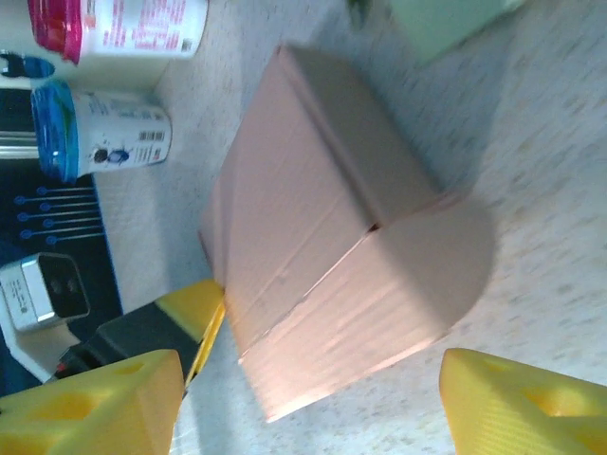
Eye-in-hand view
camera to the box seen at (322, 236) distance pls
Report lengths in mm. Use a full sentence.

The box seen at (322, 236) lies at roughly 146 mm from the camera.

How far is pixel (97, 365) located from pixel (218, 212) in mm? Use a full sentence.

Going straight from pixel (97, 365) to pixel (218, 212) covers 107 mm.

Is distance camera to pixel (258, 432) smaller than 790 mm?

Yes

